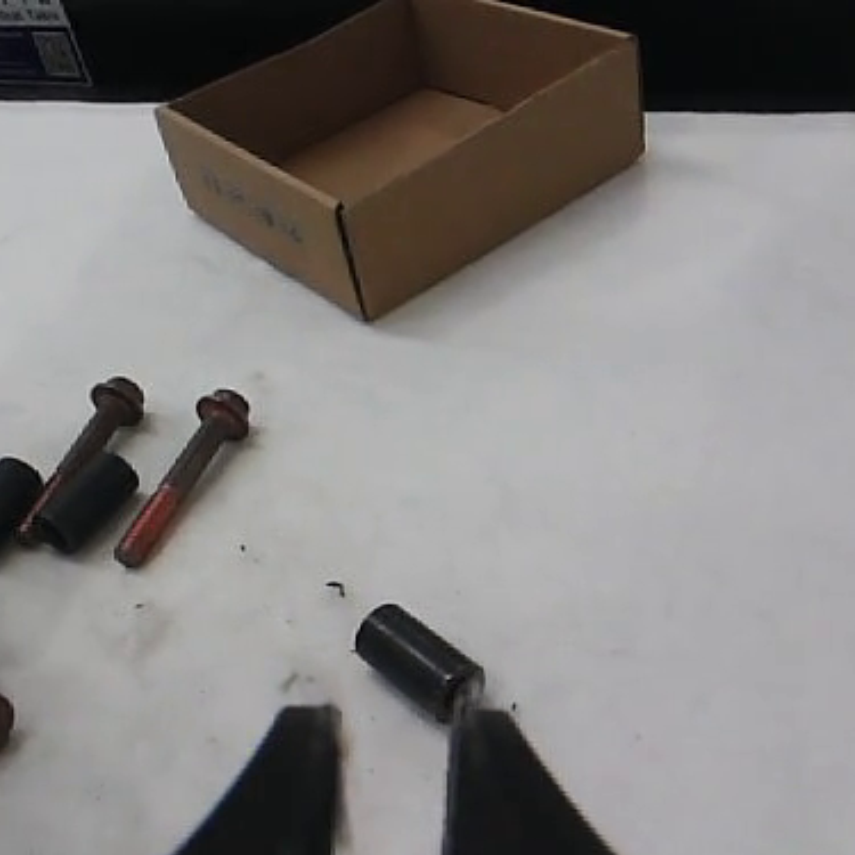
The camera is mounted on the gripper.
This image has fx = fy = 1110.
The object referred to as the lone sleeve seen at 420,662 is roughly 37 mm long.
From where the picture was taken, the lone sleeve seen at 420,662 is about 285 mm away.
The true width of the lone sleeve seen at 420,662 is 18 mm.
